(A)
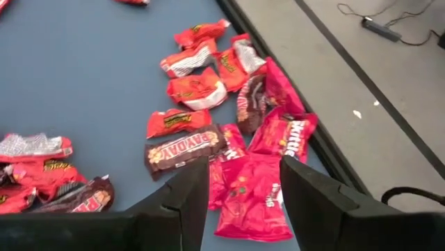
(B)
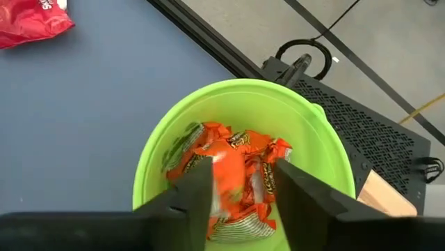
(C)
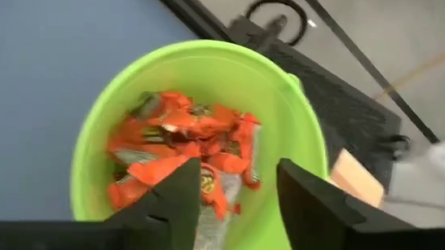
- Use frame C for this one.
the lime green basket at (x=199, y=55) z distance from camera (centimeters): 15.5
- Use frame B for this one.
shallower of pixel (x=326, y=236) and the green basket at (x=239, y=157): pixel (x=326, y=236)
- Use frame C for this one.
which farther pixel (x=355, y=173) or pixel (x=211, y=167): pixel (x=355, y=173)
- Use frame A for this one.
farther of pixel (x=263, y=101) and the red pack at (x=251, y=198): pixel (x=263, y=101)
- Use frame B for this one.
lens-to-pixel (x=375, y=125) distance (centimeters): 68.3
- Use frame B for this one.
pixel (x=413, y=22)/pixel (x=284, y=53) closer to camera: pixel (x=284, y=53)
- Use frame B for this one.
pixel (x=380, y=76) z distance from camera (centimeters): 150.5
